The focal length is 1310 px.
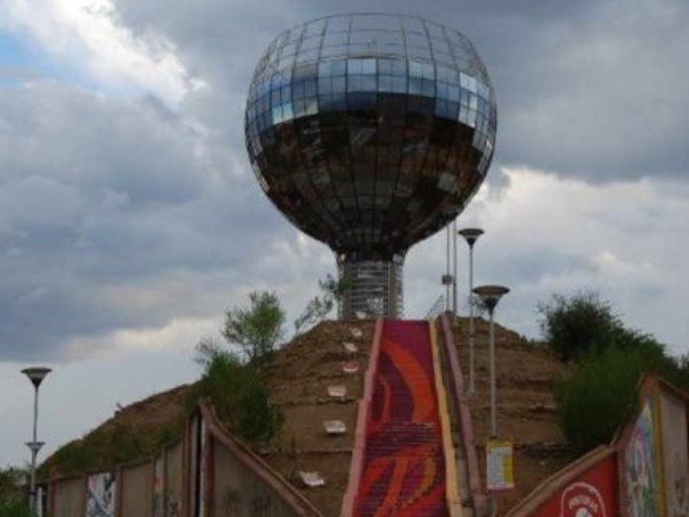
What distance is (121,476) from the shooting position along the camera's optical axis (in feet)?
131

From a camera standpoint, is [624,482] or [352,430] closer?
[624,482]

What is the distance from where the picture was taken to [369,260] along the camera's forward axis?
70.1m

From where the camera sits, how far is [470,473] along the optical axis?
3080 centimetres

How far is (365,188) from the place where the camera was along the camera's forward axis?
219 feet

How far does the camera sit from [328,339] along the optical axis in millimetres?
49595

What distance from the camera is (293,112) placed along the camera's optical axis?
67869 mm

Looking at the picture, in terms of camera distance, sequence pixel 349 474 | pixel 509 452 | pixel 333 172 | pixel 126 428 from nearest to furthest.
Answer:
pixel 509 452
pixel 349 474
pixel 126 428
pixel 333 172

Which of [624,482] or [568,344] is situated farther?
[568,344]

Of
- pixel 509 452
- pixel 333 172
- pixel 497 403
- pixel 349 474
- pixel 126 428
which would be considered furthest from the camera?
pixel 333 172

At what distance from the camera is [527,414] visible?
36412 millimetres

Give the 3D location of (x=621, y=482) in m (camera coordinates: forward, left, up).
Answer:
(27.07, -5.73, -4.64)

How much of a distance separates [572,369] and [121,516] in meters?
15.4

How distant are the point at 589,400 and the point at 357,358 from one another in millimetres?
15368

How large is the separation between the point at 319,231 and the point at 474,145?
963 cm

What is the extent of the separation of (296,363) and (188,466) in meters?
14.2

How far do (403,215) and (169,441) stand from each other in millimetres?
34389

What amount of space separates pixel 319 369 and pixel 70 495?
9627 mm

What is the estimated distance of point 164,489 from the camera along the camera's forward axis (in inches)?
1408

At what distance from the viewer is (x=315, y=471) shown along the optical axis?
32097 mm

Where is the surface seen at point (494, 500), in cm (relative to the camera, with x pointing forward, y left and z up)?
(2696, -308, -498)

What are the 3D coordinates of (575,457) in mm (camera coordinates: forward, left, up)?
(31694, -5588, -4817)

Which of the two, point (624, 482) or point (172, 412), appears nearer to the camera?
point (624, 482)
